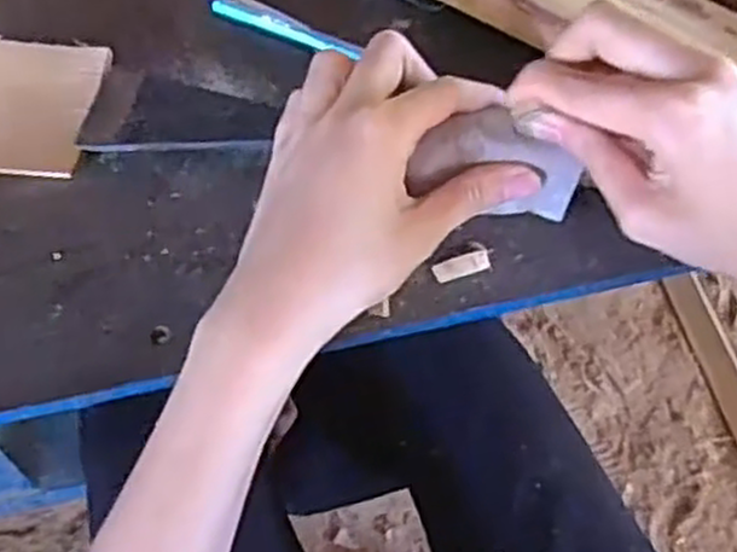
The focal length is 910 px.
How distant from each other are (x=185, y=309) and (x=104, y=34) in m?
0.155

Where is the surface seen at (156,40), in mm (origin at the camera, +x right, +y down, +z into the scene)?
(-101, -113, 437)

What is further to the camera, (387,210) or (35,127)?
(35,127)

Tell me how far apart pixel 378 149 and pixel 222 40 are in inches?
5.64

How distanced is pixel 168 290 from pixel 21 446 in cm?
73.4

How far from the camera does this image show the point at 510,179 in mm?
372

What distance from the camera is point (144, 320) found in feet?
1.190

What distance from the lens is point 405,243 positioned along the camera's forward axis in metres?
0.350

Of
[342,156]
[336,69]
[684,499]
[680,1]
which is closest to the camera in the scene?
[342,156]

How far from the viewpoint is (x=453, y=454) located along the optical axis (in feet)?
1.889

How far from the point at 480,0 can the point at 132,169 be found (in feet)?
0.572

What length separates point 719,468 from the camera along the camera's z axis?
1.124m

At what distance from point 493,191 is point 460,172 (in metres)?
0.016

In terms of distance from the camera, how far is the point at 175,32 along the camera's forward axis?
17.37 inches

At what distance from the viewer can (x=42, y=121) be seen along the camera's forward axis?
0.397m

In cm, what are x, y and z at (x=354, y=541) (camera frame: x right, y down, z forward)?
(-1.5, 30.4, 106.2)

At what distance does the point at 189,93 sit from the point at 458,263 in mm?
146

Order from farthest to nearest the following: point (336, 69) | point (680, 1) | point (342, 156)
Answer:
point (680, 1) → point (336, 69) → point (342, 156)

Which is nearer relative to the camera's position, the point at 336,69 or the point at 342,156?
the point at 342,156

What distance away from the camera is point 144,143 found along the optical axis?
39.9 cm

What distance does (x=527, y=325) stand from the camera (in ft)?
3.940

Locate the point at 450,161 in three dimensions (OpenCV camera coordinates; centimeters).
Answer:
(3.4, -4.7, 37.1)
